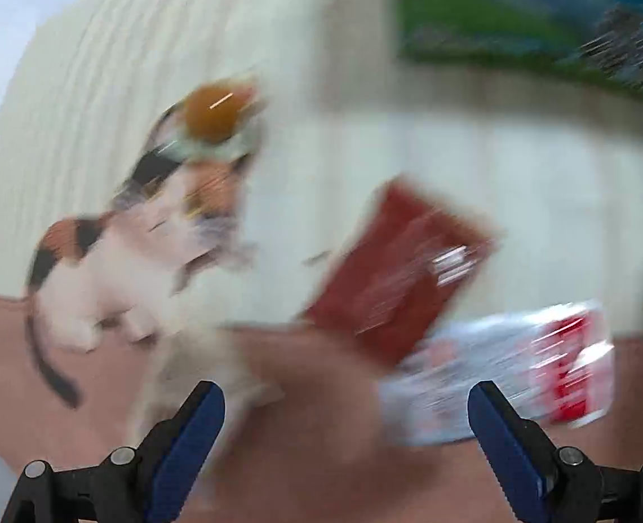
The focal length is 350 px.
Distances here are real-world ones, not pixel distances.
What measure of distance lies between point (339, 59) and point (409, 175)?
0.096 metres

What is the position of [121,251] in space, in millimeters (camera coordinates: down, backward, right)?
(-10, -228, -149)

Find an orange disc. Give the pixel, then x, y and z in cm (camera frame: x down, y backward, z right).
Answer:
[216, 114], at (-9.4, -20.1, -6.8)

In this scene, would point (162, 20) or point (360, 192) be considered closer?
point (360, 192)

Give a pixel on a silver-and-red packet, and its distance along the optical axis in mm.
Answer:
[506, 373], 157 mm

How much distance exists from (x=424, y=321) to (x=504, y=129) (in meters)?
0.119

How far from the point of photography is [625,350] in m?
0.137

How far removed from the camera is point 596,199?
0.150 meters

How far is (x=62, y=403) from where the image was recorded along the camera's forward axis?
23.6 centimetres

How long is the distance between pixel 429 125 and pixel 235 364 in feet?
0.581

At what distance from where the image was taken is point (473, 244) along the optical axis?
167mm

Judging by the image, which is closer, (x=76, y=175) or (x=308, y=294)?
(x=308, y=294)

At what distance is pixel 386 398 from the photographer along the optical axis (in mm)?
171

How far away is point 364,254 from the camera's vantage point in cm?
18.3

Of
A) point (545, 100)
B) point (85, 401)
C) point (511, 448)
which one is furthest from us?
point (85, 401)

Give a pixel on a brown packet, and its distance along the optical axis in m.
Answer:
(399,266), 0.178 m

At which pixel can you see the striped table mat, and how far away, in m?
(540, 187), 0.159 m

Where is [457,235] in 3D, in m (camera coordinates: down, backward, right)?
(-0.014, -0.171, 0.070)

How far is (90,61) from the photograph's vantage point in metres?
0.279

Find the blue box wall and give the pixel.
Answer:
(568, 18)

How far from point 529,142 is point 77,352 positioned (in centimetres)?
36.1

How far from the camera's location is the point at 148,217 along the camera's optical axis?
0.736 ft
